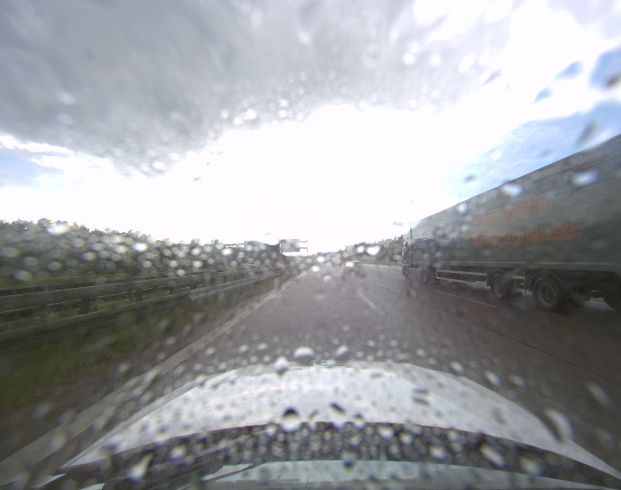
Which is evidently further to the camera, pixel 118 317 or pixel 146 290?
pixel 146 290

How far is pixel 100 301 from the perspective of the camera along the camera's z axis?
248 inches

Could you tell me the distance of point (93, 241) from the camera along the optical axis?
60772 mm

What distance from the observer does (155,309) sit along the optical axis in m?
5.87

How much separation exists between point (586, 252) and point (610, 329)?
184 centimetres

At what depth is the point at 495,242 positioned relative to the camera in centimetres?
935

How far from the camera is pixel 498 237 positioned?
910cm

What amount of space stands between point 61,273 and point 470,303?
227 feet

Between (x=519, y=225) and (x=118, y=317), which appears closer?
(x=118, y=317)

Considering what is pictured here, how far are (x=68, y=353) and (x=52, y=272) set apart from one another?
66.3 m

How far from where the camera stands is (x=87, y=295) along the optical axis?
15.6 ft

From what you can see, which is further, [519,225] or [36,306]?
[519,225]

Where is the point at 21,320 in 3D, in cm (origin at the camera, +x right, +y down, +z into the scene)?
(-598, 158, 584)

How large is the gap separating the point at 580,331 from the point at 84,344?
29.8ft

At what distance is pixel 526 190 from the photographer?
7.79 meters

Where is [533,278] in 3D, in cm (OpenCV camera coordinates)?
(663, 100, 761)

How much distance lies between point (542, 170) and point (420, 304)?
5.11m

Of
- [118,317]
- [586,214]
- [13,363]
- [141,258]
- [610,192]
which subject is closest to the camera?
[13,363]

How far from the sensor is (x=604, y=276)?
544 centimetres

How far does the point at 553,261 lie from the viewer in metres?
6.85

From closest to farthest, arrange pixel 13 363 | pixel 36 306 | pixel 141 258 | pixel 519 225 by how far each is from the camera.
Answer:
pixel 13 363
pixel 36 306
pixel 519 225
pixel 141 258

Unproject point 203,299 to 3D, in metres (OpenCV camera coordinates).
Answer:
(-3.62, 1.85, 9.33)

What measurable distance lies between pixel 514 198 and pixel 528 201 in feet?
2.32
